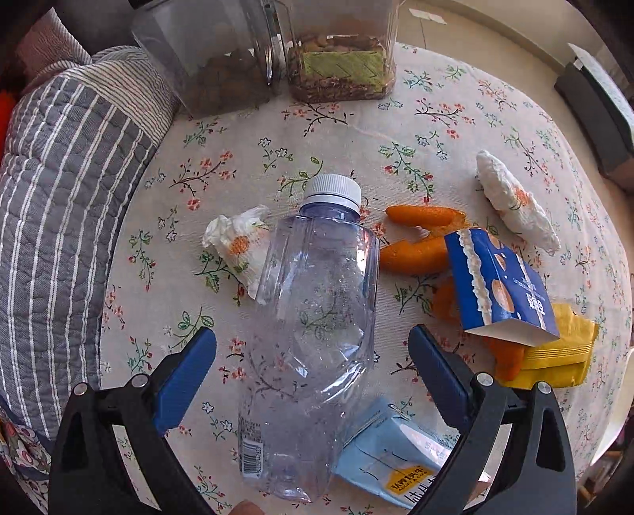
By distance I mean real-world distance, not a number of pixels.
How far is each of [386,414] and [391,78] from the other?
0.786 feet

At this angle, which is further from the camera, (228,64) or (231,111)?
(231,111)

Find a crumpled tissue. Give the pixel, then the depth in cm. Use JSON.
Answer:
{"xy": [237, 245], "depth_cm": 13.0}

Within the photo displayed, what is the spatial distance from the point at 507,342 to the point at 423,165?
0.135 metres

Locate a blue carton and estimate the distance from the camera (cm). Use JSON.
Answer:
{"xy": [499, 285], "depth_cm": 8.8}

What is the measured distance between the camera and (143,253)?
0.162m

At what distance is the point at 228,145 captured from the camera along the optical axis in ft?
0.564

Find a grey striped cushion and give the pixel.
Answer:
(51, 206)

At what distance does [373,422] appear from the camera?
105mm

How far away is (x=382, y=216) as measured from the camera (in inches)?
5.97

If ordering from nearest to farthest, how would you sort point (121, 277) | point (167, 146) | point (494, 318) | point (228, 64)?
point (494, 318)
point (228, 64)
point (121, 277)
point (167, 146)

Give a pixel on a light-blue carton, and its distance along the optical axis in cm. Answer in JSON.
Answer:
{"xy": [392, 455], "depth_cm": 9.6}

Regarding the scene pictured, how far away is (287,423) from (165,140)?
0.248 m

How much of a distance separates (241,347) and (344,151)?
15.1cm

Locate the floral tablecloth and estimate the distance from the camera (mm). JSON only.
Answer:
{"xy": [337, 134], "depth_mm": 165}

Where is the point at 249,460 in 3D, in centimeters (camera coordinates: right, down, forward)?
(-3.3, 10.5, 9.4)

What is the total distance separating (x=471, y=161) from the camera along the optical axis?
0.153 m

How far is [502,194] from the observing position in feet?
0.407

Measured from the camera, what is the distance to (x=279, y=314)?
10.6cm

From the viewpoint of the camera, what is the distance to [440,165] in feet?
0.505

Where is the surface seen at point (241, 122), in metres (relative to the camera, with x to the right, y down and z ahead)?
(-0.060, -0.118, 0.176)

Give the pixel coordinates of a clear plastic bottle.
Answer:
(313, 317)
